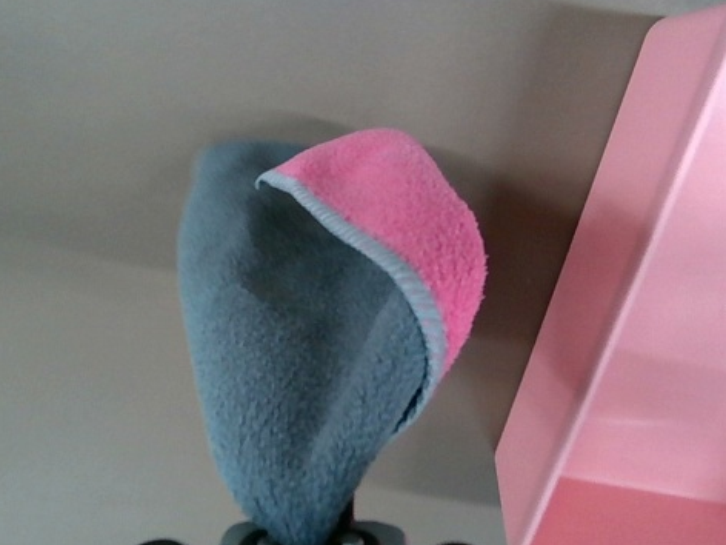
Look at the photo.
[request] What distance separates the cloth at x=316, y=356 from the camera, in centimetres? Roughly is fine.
[reply] Depth: 14cm.
[request] What distance separates the spot at pixel x=703, y=147 from the camera, in centimetres? Roughly is fine.
[reply] Depth: 33cm.
[request] What distance separates the spot at pixel x=443, y=513 from the camera, in centimetres? Roughly is fine.
[reply] Depth: 44cm.
[request] What distance separates the spot at pixel x=34, y=62 from the camera, in centimetres? Roughly is fine.
[reply] Depth: 32cm.
[request] What distance separates the spot at pixel x=526, y=284 from the camera, in centimetres? Roughly is fine.
[reply] Depth: 37cm.
[request] What distance separates the spot at pixel x=443, y=231 from the camera, in centimetres? Roughly is fine.
[reply] Depth: 16cm.
[request] Range to the spot at pixel x=105, y=427, in centimetres? Roughly is fine.
[reply] I'd say 41cm.
